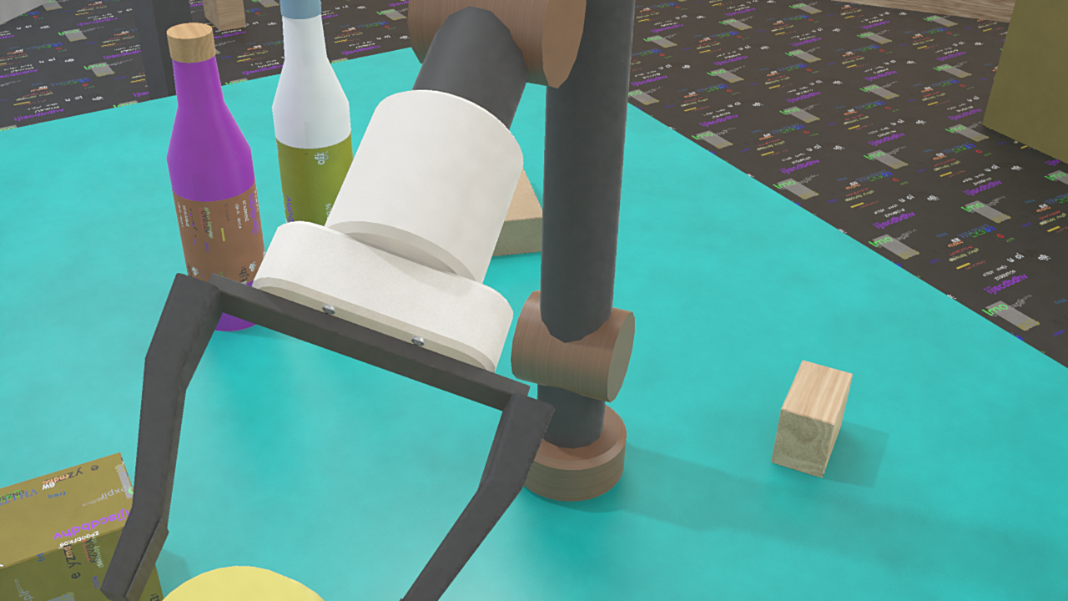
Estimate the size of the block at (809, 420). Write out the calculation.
Actual span ≈ 7.4 cm
Opposite edges: (795, 469), (826, 366)
Apparent span = √((826 - 795)² + (469 - 366)²) = 108 px
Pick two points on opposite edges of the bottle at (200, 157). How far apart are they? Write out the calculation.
Actual span ≈ 5.8 cm
Opposite edges: (166, 162), (250, 150)
Apparent span = √((250 - 166)² + (162 - 150)²) = 85 px
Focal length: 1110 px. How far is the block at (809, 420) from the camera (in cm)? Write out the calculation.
Distance from the camera = focal length · actual span / apparent span = 1110 · 7.4 / 108 = 76.1 cm
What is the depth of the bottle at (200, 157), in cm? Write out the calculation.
Distance from the camera = focal length · actual span / apparent span = 1110 · 5.8 / 85 = 75.7 cm
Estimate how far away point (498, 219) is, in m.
0.43
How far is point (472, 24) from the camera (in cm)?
45.7
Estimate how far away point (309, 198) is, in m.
0.89
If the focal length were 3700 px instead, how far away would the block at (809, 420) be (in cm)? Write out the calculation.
Distance from the camera = focal length · actual span / apparent span = 3700 · 7.4 / 108 = 253.5 cm
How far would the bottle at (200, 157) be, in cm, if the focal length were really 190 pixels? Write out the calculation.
Distance from the camera = focal length · actual span / apparent span = 190 · 5.8 / 85 = 13.0 cm
